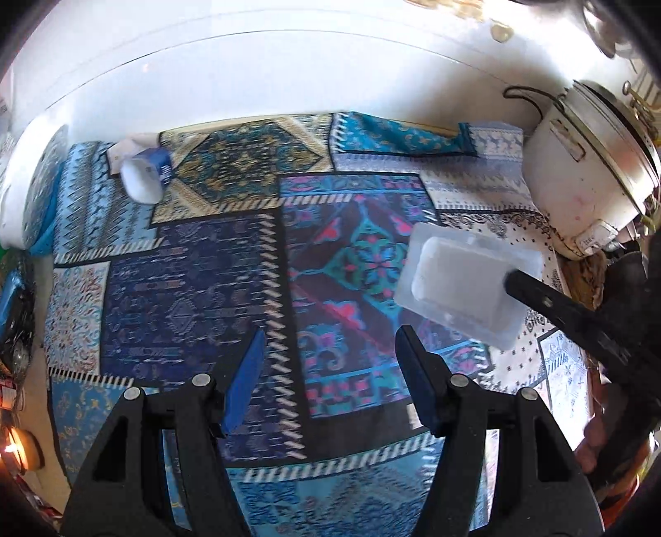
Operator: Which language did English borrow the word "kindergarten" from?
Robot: German
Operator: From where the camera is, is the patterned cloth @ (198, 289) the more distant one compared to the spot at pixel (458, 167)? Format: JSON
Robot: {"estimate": false}
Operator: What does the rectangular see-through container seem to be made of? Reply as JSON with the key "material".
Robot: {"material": "plastic"}
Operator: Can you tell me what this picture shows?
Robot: Black gripper arms reach over a blue patchwork-style cloth holding a cup and a translucent rectangular container, with a white pot-like appliance and other clutter around the edges.
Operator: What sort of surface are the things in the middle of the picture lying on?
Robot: A patchwork-patterned cloth, mostly blue
